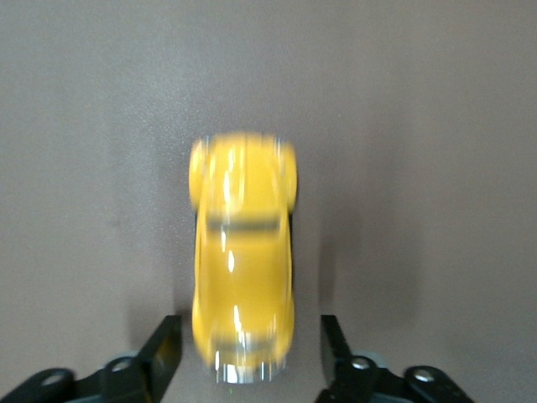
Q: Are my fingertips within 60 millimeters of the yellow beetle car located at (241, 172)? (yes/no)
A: no
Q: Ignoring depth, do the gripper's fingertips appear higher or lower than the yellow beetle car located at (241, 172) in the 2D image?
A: lower
